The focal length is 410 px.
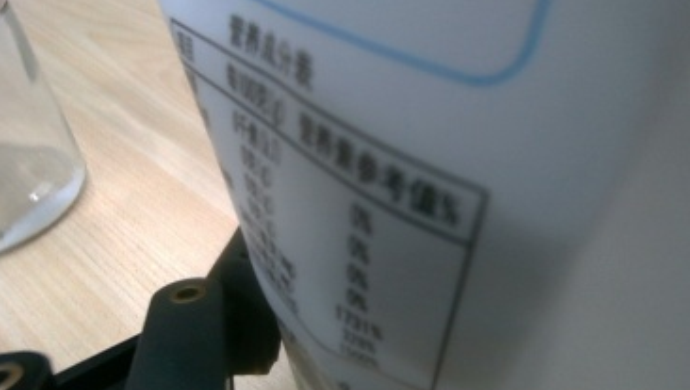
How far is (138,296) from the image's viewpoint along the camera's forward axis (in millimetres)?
148

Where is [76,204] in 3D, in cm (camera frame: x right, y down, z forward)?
(-11.5, 0.4, 17.6)

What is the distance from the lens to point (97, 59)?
0.881 ft

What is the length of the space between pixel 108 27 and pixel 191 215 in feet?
0.699

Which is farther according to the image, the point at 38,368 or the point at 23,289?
the point at 23,289

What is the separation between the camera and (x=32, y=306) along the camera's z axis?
14.2cm

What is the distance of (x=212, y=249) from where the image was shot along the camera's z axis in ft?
0.542

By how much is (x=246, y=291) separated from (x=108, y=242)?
11.0 centimetres

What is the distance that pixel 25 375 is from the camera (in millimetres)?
61

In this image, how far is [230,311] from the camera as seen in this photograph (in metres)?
0.080

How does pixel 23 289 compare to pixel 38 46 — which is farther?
pixel 38 46

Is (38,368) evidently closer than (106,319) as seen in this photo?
Yes

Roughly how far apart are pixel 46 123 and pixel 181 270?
7.4 cm

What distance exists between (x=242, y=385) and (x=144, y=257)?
0.216 feet

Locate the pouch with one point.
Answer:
(477,155)

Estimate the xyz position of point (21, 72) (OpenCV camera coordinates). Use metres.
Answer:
(-0.109, -0.041, 0.138)

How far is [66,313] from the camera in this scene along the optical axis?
0.141m

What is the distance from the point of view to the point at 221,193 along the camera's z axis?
0.619 ft
